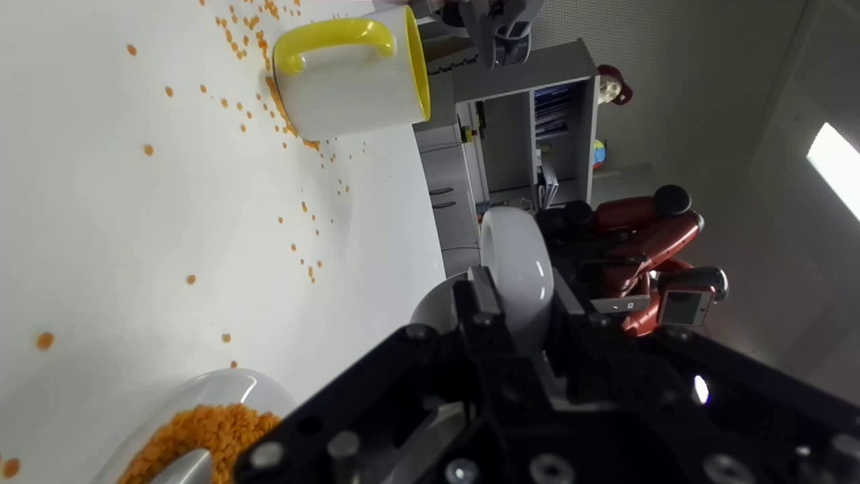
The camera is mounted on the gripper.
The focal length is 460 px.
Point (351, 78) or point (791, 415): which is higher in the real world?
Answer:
point (791, 415)
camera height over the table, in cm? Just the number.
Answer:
13.6
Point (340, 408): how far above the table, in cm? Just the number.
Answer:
9.9
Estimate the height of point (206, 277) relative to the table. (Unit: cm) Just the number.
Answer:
0.0
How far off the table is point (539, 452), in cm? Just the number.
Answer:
13.6
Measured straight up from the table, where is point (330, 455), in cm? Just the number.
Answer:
10.0
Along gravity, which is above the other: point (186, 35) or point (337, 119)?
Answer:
point (337, 119)
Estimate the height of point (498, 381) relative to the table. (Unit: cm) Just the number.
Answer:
13.0
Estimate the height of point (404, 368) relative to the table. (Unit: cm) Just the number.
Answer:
10.9
